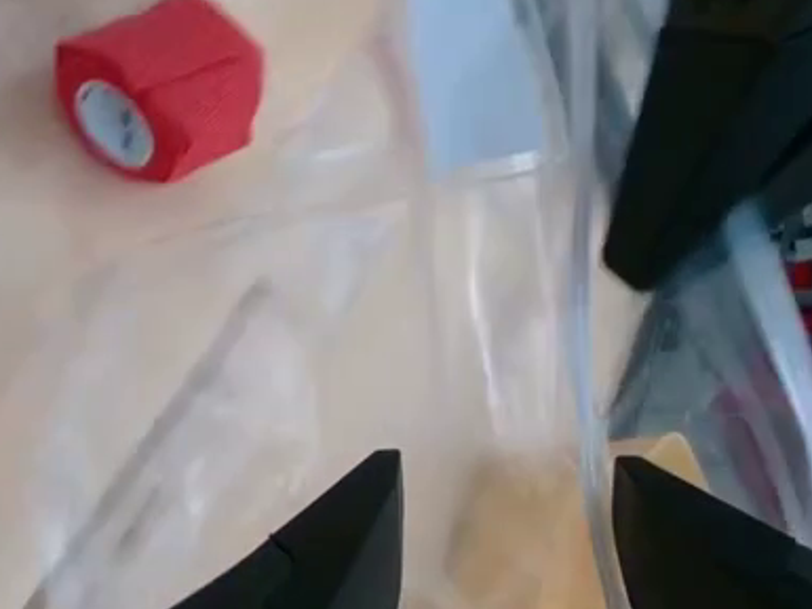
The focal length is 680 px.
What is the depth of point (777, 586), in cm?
6.5
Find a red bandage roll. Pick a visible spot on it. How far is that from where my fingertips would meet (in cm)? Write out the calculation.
Where the fingertips would meet: pixel (510, 481), depth ~ 10.9 cm
Red bandage roll: pixel (161, 72), depth ~ 21.6 cm
Forward = object depth - fingertip depth = 21.6 - 10.9 = 10.7 cm
Right of the fingertips ~ -10.1 cm
Down from the fingertips ~ -11.2 cm
Straight-line distance = sqrt(forward**2 + right**2 + down**2) = sqrt(10.7**2 + (-10.1)**2 + (-11.2)**2) = 18.5 cm
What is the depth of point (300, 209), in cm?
32.8
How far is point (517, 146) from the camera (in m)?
0.49
